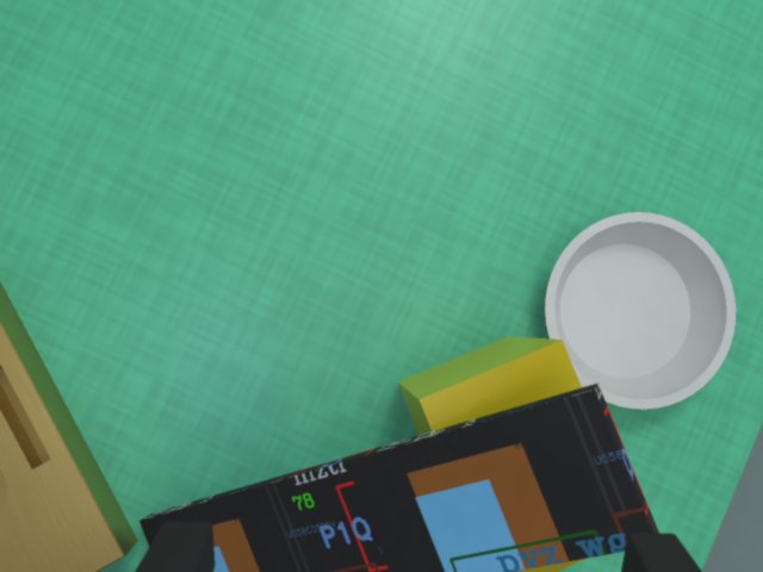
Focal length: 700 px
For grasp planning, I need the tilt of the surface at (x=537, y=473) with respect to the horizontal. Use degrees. Around 32°
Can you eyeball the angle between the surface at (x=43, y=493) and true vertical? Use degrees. Around 90°
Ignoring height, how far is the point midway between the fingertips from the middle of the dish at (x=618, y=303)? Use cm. Around 13 centimetres
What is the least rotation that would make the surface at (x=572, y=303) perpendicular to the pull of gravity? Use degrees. Around 0°
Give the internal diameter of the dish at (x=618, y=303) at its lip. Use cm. Around 8 centimetres
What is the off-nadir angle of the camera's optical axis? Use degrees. Around 5°
